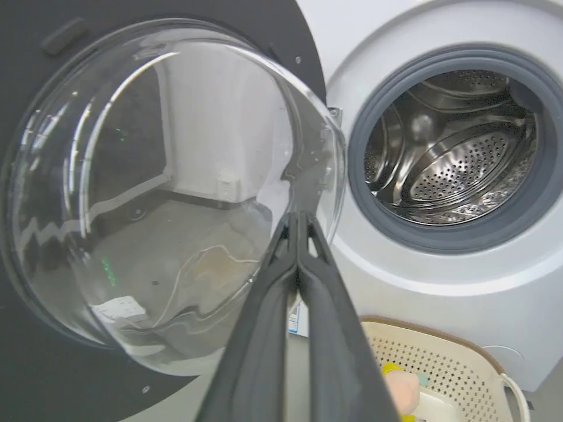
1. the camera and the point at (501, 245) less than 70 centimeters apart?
yes
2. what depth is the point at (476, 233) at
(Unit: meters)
0.474 meters
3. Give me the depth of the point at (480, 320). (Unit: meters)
0.509 meters
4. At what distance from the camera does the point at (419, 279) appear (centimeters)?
53.0 centimeters
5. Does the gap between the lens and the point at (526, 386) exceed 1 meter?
no
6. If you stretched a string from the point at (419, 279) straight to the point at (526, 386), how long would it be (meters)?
0.346 meters
